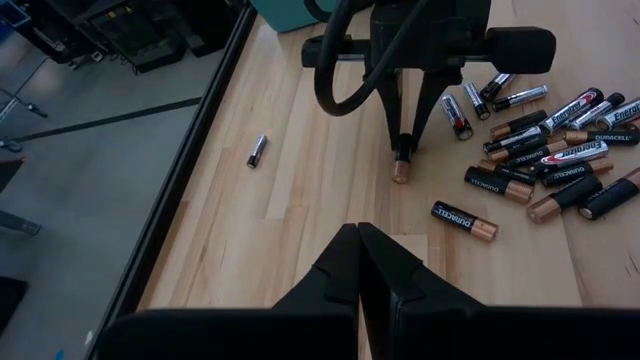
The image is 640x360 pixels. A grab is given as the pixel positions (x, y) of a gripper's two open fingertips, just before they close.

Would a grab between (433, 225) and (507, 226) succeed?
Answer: No

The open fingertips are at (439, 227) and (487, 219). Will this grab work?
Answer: No

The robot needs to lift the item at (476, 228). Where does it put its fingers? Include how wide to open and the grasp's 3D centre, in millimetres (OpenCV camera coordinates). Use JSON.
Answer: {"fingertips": [[452, 242], [473, 205]], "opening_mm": 35, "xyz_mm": [110, 32, 251]}

